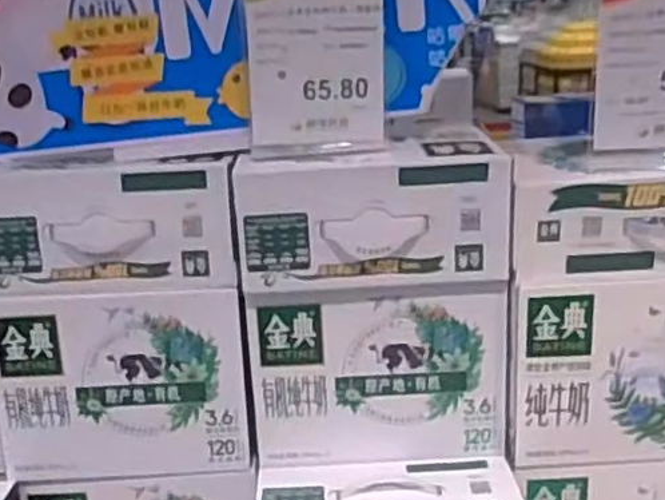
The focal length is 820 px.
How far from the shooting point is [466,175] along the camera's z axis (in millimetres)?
856

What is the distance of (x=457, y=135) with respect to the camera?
96.3 centimetres

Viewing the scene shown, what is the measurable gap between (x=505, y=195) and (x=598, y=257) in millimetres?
124

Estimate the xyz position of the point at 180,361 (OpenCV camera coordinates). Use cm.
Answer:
(-17.5, 12.8, 93.8)

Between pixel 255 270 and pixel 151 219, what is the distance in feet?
0.424

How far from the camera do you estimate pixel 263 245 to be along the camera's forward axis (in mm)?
878

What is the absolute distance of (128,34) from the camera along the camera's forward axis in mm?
973

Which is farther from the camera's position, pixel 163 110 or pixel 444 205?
pixel 163 110

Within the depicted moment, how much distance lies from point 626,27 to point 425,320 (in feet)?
1.217

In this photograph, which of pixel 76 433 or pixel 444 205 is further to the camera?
pixel 76 433

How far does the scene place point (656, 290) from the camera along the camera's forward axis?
35.65 inches

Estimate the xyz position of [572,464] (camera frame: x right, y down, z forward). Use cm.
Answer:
(27.6, 24.8, 96.6)

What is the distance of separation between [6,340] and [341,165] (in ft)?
1.419

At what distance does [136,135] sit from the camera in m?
0.996

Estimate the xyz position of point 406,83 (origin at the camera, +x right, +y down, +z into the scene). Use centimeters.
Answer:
(8.3, -18.9, 94.8)

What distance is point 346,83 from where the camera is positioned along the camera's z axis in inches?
35.88

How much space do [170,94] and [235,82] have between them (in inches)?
3.29

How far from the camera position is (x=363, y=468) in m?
0.974

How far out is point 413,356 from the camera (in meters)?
0.941

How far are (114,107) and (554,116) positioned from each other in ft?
3.281
